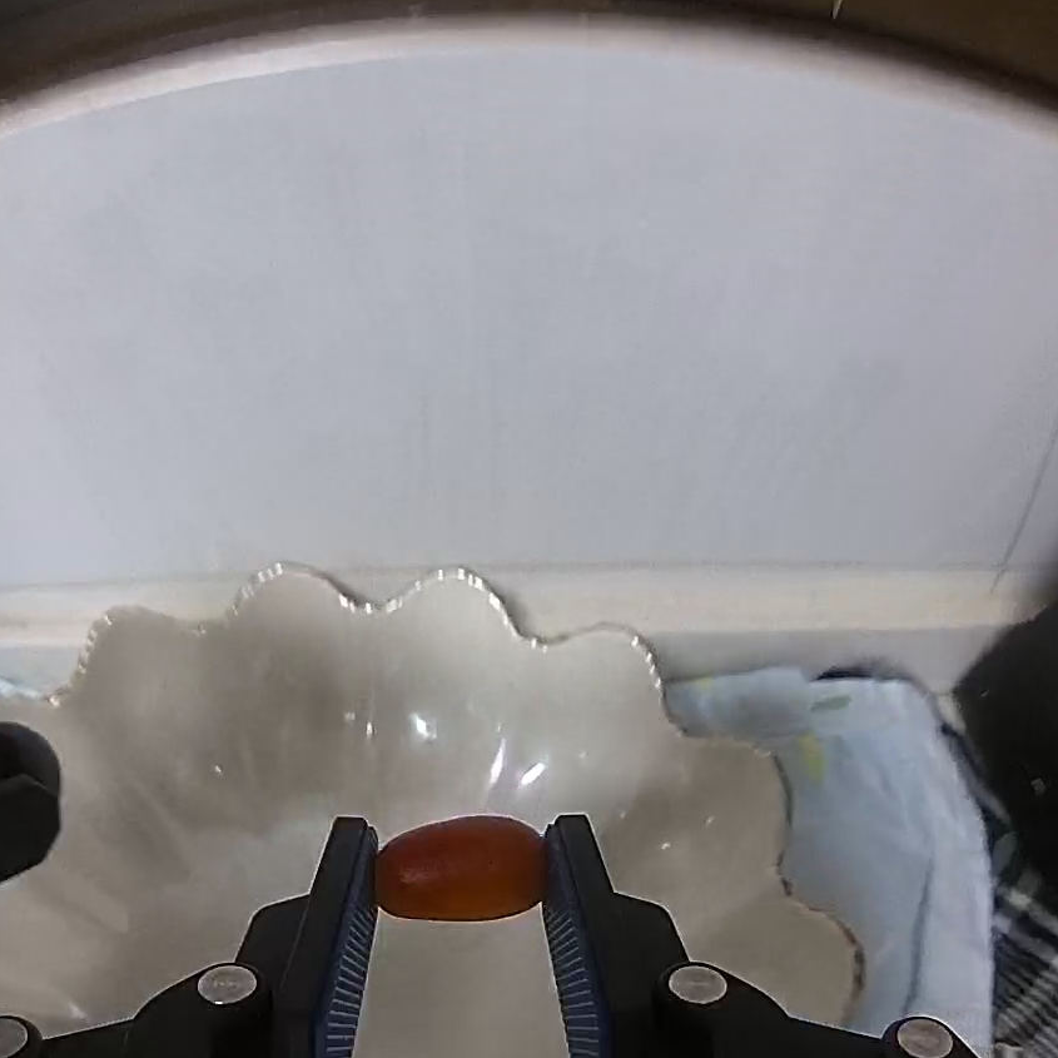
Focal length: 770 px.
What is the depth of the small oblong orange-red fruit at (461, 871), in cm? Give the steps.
Actual size: about 1.7 cm
Opposite edges: (461, 816), (461, 922)
Apparent size = 922 - 816 = 106 px
Distance from the camera = focal length * actual size / apparent size = 770 * 1.7 / 106 = 12.3 cm
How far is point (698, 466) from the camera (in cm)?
25.2
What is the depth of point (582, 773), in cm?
24.0
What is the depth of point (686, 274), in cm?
20.5
